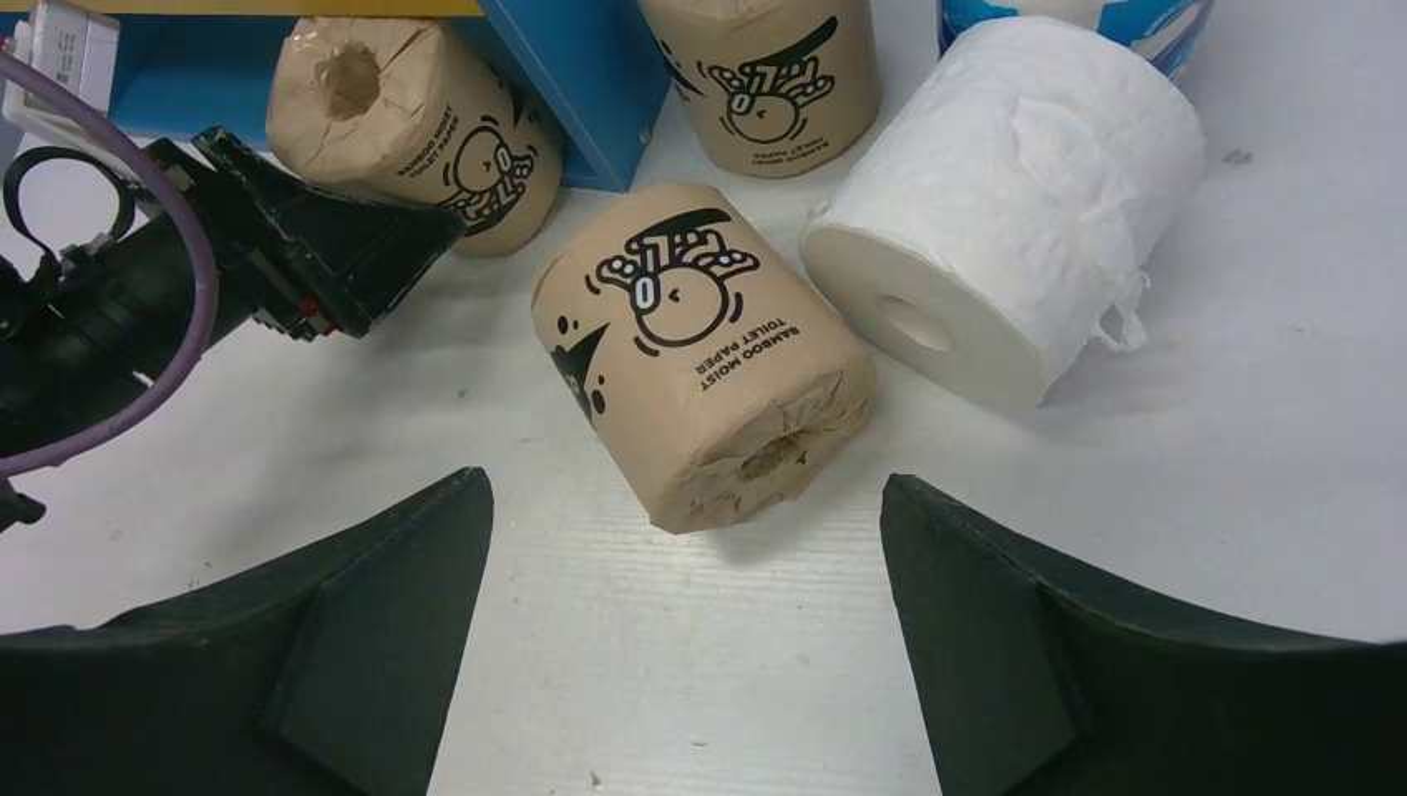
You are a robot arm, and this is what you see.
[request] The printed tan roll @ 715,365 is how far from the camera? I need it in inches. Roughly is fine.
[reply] 10
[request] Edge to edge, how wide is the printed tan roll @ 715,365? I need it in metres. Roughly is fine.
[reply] 0.10
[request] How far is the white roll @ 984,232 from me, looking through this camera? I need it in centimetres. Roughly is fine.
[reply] 23
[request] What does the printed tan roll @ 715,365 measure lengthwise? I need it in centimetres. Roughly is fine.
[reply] 15
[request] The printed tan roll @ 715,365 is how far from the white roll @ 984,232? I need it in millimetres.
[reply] 97
